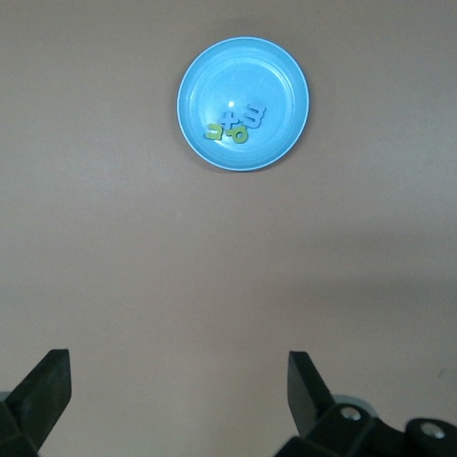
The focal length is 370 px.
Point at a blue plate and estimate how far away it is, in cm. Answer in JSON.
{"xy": [244, 92], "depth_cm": 57.6}
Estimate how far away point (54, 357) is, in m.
0.140
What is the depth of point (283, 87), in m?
0.566
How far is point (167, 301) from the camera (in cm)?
63.2
